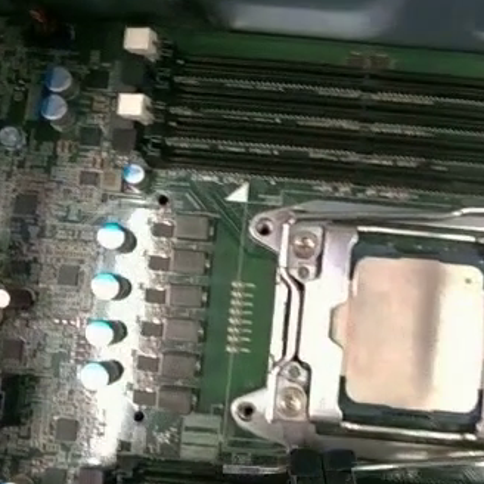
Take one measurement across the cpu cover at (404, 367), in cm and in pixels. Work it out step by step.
Physical size ≈ 7.4 cm
Opposite edges: (401, 463), (411, 215)
Apparent size = sqrt((411 - 401)^2 + (463 - 215)^2) = 248 px
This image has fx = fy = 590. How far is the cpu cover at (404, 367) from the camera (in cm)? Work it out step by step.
Depth = focal length * physical size / apparent size = 590 * 7.4 / 248 = 17.6 cm
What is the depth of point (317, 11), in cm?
18.1
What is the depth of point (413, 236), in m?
0.177
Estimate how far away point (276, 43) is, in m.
0.187
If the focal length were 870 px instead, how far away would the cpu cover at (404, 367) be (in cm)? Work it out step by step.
Depth = focal length * physical size / apparent size = 870 * 7.4 / 248 = 26.0 cm
